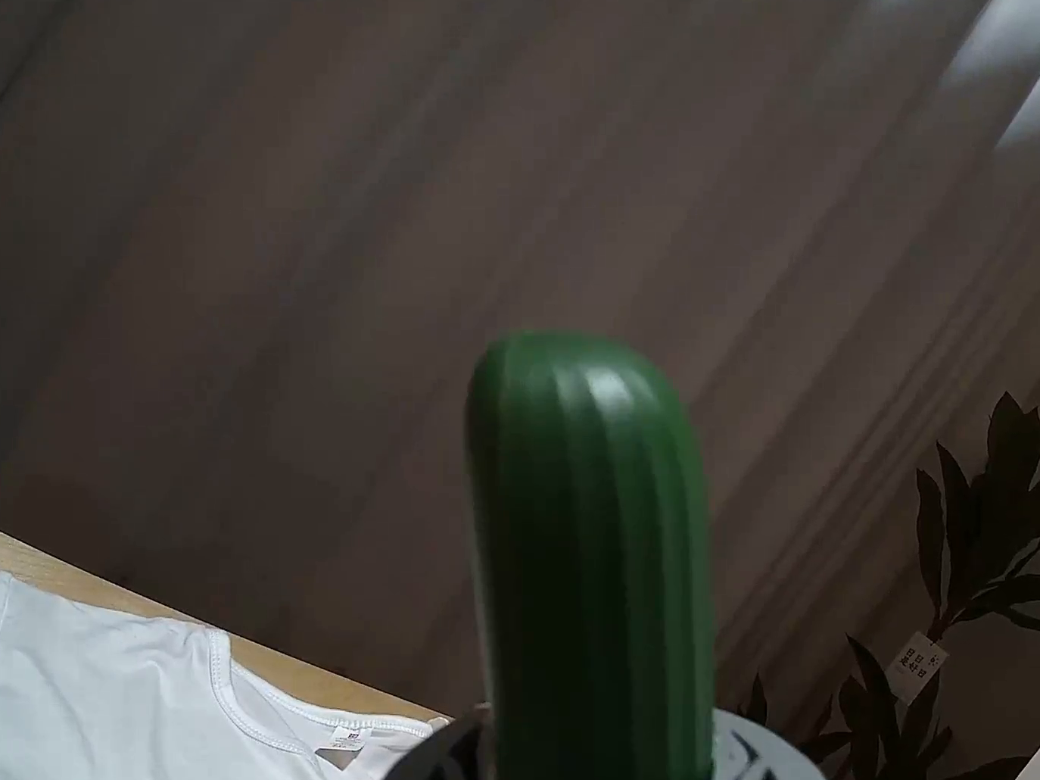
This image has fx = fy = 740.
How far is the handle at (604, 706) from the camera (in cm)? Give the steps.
Physical size ≈ 2.8 cm
Opposite edges: (492, 716), (714, 697)
Size in pixels = √((714 − 492)² + (716 − 697)²) = 223 px
Distance from the camera = focal length × physical size / size in pixels = 740 × 2.8 / 223 = 9.3 cm
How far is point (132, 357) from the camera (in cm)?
89.4
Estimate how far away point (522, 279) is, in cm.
109.2
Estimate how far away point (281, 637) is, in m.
1.14
